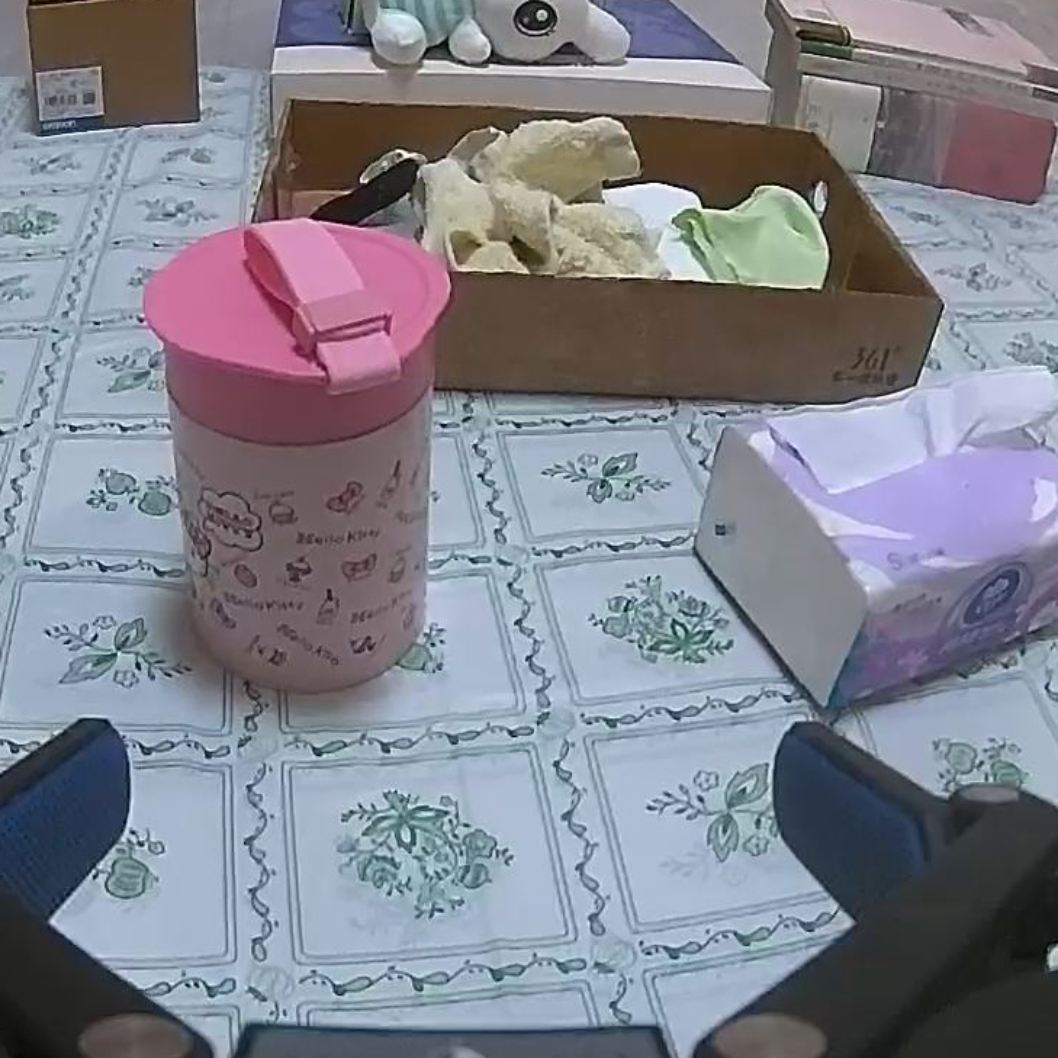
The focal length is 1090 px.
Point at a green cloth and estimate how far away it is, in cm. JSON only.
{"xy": [759, 243], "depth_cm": 55.7}
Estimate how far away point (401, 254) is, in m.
0.340
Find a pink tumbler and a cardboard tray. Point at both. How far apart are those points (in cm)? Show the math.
Pink tumbler: at (292, 327), depth ~ 30.3 cm
Cardboard tray: at (848, 340), depth ~ 49.7 cm
Difference in the image plane ~ 23.7 cm
Depth difference = 49.7 - 30.3 = 19.4 cm
Total distance = sqrt(difference in the image plane**2 + depth difference**2) = sqrt(23.7**2 + 19.4**2) = 30.6 cm
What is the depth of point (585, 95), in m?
0.717
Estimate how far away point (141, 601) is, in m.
0.389
